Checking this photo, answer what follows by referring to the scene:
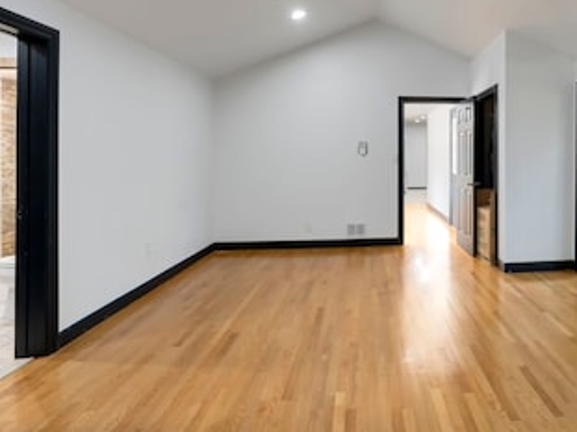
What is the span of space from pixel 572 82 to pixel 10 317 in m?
5.56

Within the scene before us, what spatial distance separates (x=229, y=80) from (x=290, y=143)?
1.18 m

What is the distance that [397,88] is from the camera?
623 cm

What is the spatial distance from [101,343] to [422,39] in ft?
16.7

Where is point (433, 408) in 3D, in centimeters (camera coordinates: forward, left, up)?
(241, -75, -98)

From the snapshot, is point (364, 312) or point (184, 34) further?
point (184, 34)

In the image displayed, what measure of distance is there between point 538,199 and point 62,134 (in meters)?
4.31

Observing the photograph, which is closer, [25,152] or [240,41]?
[25,152]

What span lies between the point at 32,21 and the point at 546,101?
4456mm

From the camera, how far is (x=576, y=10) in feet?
11.3

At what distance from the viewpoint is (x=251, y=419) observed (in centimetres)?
253

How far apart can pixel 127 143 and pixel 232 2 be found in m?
1.54

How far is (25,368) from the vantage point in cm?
344

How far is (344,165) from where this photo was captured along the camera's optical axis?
6483 mm

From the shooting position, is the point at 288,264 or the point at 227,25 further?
the point at 288,264

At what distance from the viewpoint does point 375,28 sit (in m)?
6.19

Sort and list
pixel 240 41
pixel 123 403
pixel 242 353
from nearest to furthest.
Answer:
pixel 123 403, pixel 242 353, pixel 240 41

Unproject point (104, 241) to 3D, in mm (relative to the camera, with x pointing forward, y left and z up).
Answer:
(4172, 1357, -167)

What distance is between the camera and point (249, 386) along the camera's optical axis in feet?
9.46

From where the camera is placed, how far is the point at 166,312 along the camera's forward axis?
14.3 ft

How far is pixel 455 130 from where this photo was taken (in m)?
6.90

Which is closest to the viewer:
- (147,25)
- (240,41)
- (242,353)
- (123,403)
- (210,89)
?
(123,403)

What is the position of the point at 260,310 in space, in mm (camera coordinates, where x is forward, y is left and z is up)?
(4226, 179, -769)
